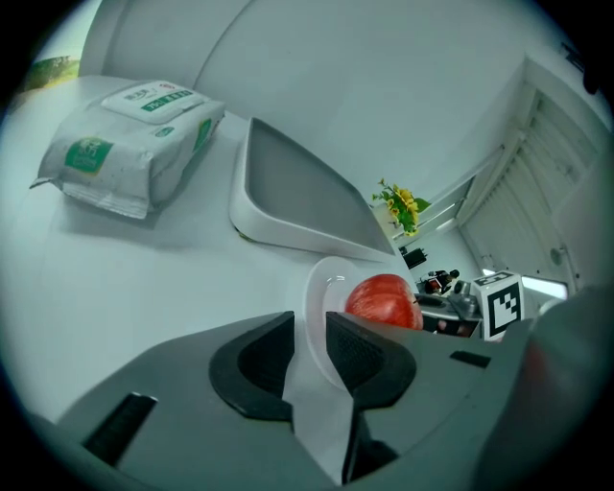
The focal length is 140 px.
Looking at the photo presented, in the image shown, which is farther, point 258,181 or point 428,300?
point 428,300

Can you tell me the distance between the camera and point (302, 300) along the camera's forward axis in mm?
129

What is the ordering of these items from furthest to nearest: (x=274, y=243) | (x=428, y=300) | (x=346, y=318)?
(x=428, y=300), (x=274, y=243), (x=346, y=318)

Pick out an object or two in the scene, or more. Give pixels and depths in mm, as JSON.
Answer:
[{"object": "apple", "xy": [384, 299], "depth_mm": 110}]

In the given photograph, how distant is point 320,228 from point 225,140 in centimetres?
19.6

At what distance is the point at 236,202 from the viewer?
10.5 centimetres

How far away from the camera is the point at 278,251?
139 mm

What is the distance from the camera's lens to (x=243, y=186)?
0.324ft

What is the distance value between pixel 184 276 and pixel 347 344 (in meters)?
0.106

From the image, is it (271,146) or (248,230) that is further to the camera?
(271,146)

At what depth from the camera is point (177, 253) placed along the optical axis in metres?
0.076

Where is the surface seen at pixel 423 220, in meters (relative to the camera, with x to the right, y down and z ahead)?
(2.313, -0.510, 2.500)

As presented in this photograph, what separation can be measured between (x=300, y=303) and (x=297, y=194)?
0.146 metres

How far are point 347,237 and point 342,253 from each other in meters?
0.054

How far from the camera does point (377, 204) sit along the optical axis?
545mm

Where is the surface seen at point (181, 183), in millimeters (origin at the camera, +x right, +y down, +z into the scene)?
(-113, -54, 98)

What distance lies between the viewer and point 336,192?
32.8 cm

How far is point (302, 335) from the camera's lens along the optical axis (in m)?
0.118
